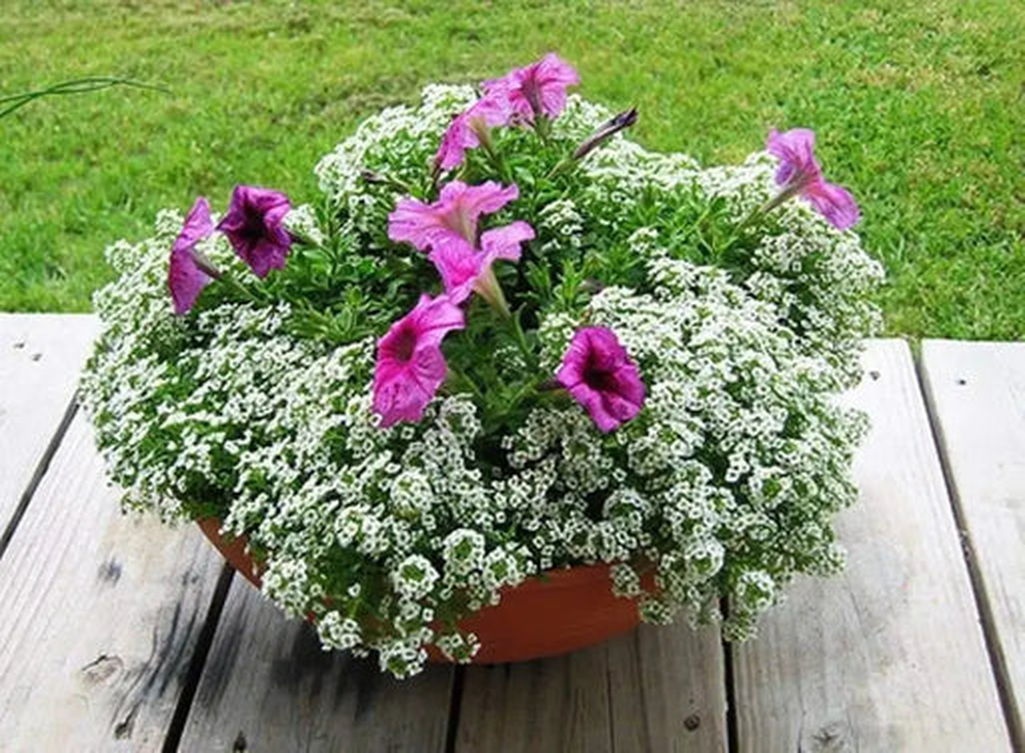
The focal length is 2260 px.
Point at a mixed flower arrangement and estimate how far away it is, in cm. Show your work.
Position in the image: (497, 367)
Opposite edges: (83, 391), (857, 349)
Size in the image = √((857 - 83)² + (391 - 349)²) = 775 px
True size ≈ 40.5 cm
Depth = focal length × true size / size in the image = 2260 × 40.5 / 775 = 118.1 cm
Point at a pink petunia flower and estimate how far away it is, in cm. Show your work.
Position in the image: (447, 215)
Opposite edges: (389, 235), (517, 191)
Size in the image = √((517 - 389)² + (235 - 191)²) = 135 px
True size ≈ 7.1 cm
Depth = focal length × true size / size in the image = 2260 × 7.1 / 135 = 118.9 cm
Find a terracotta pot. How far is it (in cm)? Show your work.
Position in the image: (517, 611)
Opposite edges: (201, 527), (633, 627)
Size in the image = √((633 - 201)² + (627 - 527)²) = 443 px
True size ≈ 23.0 cm
Depth = focal length × true size / size in the image = 2260 × 23.0 / 443 = 117.3 cm
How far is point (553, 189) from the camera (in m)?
1.284
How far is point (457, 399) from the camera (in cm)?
114.6
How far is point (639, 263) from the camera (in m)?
1.243
